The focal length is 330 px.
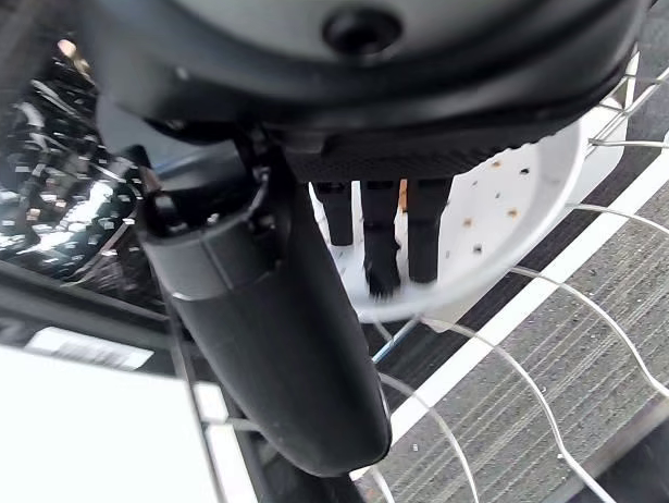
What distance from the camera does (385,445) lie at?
0.100 meters

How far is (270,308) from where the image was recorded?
0.210 ft

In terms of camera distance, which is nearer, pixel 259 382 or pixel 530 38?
pixel 530 38

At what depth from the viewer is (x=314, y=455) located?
8.9 centimetres

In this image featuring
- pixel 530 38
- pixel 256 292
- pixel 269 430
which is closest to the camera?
pixel 530 38

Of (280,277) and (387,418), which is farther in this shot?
(387,418)

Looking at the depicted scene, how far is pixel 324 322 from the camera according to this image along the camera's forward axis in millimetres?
73

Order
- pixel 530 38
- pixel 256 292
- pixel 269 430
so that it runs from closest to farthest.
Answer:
1. pixel 530 38
2. pixel 256 292
3. pixel 269 430

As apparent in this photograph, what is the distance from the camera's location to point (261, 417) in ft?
0.257

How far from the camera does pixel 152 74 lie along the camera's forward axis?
0.157 feet

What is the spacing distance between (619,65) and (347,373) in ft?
0.254

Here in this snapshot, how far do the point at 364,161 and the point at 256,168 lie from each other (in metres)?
0.026

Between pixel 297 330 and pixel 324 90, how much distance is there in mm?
46

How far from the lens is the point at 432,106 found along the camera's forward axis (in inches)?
1.88

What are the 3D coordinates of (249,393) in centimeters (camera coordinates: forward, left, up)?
(7.4, 1.9, -3.2)

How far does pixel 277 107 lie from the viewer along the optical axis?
1.90 inches

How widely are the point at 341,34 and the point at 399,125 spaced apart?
15mm

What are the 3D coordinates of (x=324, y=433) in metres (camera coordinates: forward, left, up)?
(0.086, 0.003, -0.048)

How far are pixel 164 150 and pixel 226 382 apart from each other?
50 mm

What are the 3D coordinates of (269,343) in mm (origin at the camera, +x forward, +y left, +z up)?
(67, 14, -19)

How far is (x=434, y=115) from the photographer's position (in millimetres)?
49
